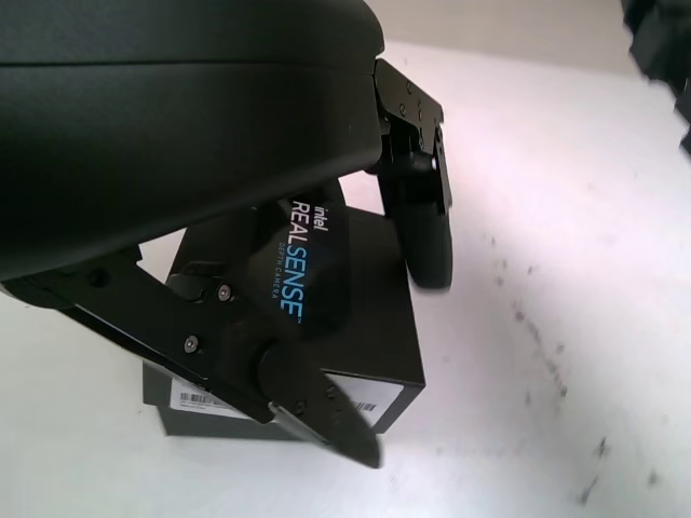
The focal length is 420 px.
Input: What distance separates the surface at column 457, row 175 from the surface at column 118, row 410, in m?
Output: 0.255 meters
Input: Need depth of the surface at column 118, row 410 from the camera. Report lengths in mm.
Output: 163 millimeters
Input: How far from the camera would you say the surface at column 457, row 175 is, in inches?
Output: 12.2 inches
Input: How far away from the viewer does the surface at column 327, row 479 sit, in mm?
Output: 161 millimeters
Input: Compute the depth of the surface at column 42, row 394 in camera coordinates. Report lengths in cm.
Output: 16.3 centimeters
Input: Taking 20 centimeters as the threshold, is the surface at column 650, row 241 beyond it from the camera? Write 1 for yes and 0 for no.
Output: 1
